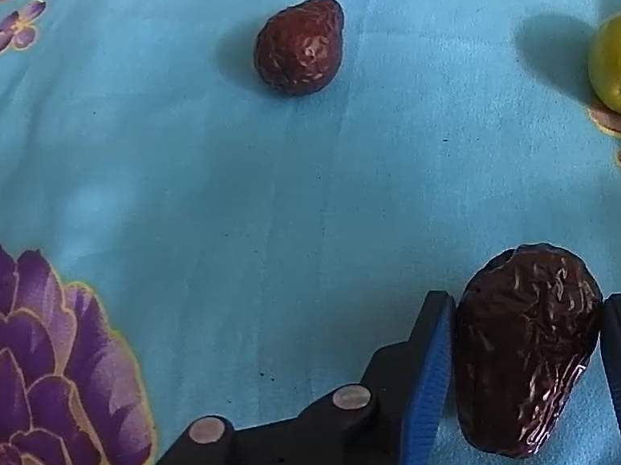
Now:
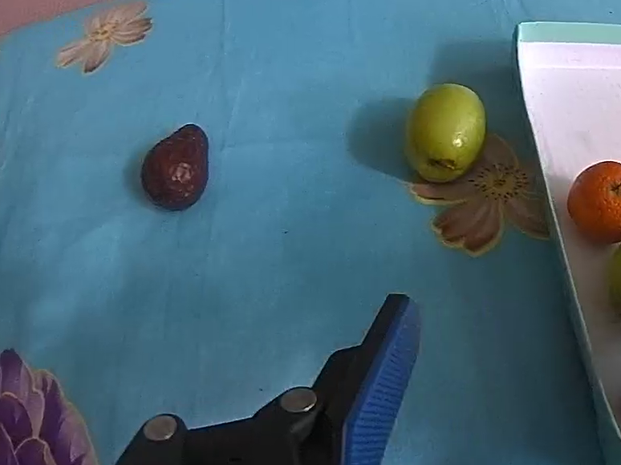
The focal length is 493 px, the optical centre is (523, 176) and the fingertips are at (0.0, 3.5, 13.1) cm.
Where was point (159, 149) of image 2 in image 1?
[285, 16]
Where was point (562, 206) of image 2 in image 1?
out of view
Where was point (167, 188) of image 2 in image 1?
[295, 62]
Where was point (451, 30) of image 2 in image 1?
out of view
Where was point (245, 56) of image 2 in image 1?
out of view
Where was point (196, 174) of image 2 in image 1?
[332, 53]
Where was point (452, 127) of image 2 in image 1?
out of view
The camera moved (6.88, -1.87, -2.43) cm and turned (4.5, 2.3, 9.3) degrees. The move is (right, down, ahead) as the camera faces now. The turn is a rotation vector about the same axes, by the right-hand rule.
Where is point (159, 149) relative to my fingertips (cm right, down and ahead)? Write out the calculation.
In image 1: (285, 16)
Lens distortion: too large to triangulate
Estimated depth: about 18.4 cm
Right of the camera: about -17.0 cm
Down from the camera: about -1.3 cm
From the fingertips = (right, down, depth) - fingertips = (-17.0, -1.3, 18.4) - (0.0, 3.5, 13.1) = (-17.0, -4.8, 5.3) cm
Would the fingertips close on that exact spot? no
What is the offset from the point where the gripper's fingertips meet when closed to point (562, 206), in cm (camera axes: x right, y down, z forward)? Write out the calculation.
In image 1: out of view, so can't triangulate
Estimated depth: about 22.6 cm
Right of the camera = (x - centre x) * depth / focal length = (562 - 523) * 22.6 / 493 = 1.8 cm
Down from the camera = (y - centre y) * depth / focal length = (206 - 176) * 22.6 / 493 = 1.4 cm
From the fingertips = (right, down, depth) - fingertips = (1.8, 1.4, 22.6) - (0.0, 3.5, 13.1) = (1.8, -2.1, 9.5) cm
Would the fingertips close on that exact spot? no
